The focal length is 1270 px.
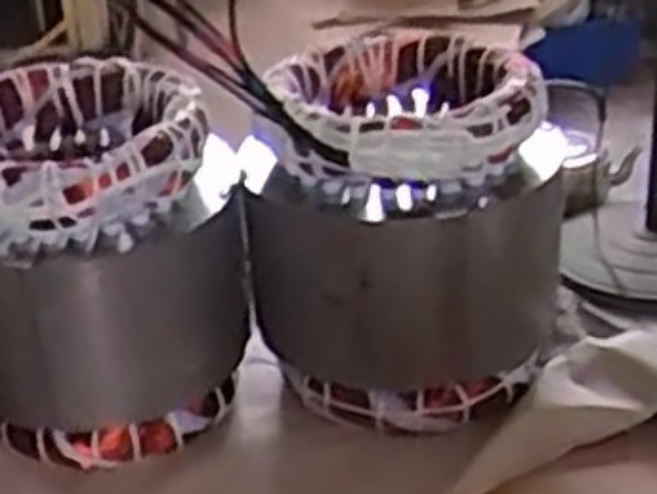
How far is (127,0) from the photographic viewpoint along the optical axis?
2567 mm

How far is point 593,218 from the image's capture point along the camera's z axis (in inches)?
107.74

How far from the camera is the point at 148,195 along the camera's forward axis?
0.551 m

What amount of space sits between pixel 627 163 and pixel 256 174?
7.903ft

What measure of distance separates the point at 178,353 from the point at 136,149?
0.103m

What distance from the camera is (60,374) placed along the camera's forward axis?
1.884 ft

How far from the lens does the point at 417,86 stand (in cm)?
66.4

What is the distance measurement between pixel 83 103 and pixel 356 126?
0.162 metres

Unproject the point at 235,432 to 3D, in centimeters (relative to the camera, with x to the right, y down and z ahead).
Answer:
(-4.7, 9.4, 64.0)

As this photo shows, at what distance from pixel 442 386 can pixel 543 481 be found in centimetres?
6.4

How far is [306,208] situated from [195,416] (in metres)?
0.123

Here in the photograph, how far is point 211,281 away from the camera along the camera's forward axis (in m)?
0.584

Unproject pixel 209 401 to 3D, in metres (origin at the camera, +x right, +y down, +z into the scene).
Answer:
(-0.059, 0.076, 0.618)

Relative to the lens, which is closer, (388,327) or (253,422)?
(388,327)

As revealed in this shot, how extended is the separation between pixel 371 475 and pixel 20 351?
17.2cm

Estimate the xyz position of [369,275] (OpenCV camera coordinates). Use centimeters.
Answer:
(1.8, 1.3, 55.2)

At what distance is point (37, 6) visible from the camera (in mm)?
2689

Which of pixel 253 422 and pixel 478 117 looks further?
pixel 253 422

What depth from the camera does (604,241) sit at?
2.694 metres

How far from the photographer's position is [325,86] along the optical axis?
2.113 ft

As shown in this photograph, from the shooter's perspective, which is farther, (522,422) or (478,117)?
(522,422)
